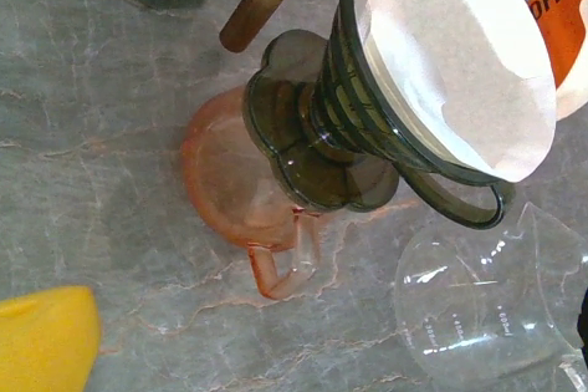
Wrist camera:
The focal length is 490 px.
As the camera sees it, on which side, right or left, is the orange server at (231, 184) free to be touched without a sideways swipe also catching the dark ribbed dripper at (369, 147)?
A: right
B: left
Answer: B
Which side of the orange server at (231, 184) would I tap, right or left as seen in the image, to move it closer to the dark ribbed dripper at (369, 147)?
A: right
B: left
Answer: B
